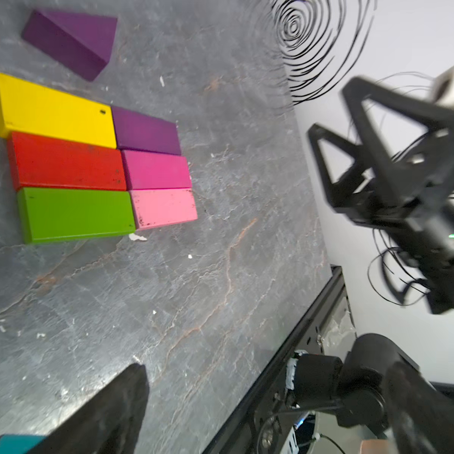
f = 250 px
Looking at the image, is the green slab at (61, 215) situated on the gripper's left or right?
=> Left, I think.
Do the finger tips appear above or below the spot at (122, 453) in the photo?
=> In the photo, the finger tips are above the spot at (122, 453).
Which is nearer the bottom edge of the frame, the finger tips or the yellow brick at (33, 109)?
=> The finger tips are closer to the bottom edge than the yellow brick at (33, 109).
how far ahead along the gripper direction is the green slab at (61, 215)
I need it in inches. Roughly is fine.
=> Around 3 inches forward.
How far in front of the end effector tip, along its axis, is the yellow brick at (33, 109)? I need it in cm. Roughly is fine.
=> 10 centimetres.
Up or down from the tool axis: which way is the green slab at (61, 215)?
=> You'd move up.
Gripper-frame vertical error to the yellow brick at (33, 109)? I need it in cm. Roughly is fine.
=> The gripper should go 8 centimetres up.
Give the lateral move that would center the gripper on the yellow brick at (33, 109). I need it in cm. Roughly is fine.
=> Roughly 14 centimetres left.
